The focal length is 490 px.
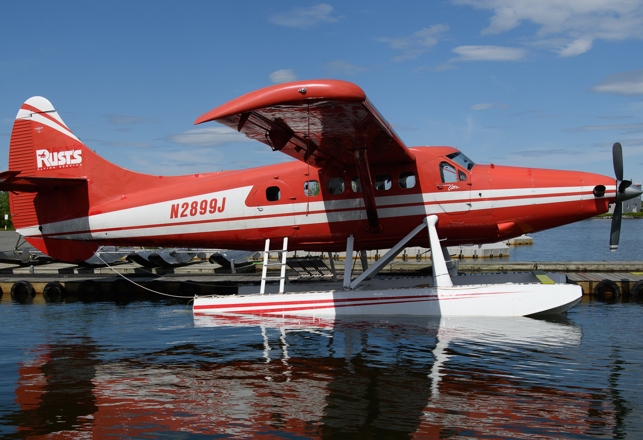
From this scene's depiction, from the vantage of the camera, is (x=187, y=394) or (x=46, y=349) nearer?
(x=187, y=394)

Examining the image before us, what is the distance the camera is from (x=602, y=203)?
31.8 feet

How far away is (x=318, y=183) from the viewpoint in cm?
1090

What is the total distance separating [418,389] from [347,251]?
5.27 metres

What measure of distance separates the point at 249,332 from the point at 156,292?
20.5 feet

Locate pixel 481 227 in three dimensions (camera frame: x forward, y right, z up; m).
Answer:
(10.30, 3.35, -0.16)

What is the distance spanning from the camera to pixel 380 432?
4503 mm

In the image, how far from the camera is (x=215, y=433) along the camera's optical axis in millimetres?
4560

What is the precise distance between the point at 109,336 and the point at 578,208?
939cm

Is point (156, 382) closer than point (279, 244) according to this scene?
Yes

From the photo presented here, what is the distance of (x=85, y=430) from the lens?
4612 mm

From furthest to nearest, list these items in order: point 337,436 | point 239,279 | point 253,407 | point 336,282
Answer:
point 239,279
point 336,282
point 253,407
point 337,436

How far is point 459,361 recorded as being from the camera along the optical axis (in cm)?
683

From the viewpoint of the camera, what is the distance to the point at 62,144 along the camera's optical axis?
12460 mm

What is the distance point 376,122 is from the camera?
8.46 m

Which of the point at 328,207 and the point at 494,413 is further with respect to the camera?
the point at 328,207

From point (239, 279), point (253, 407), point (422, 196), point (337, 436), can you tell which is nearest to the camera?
point (337, 436)

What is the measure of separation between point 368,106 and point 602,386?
16.0 feet

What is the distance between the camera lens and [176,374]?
6.49 m

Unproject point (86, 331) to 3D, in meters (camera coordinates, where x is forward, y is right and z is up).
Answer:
(9.51, -4.67, -2.22)

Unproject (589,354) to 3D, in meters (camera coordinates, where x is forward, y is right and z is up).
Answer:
(7.25, 3.92, -1.96)

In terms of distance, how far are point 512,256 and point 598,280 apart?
60.4ft

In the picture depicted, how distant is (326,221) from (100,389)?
20.0 ft
